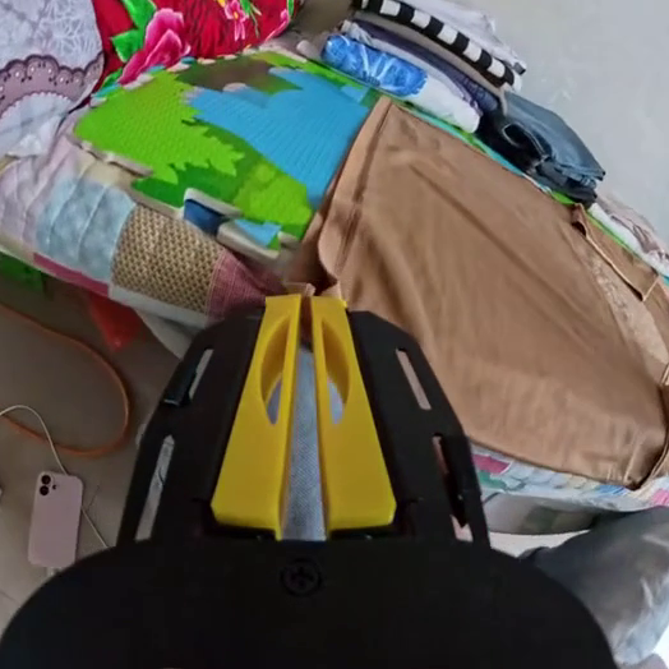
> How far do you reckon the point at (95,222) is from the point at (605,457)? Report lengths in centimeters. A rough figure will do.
61 cm
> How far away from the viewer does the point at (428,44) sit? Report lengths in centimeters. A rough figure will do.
67 cm
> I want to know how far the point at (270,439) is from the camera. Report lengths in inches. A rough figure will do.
3 in
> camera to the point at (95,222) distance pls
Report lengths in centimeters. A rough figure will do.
26 cm
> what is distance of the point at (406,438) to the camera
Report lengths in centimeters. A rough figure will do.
8 cm
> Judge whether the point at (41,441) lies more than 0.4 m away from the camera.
yes
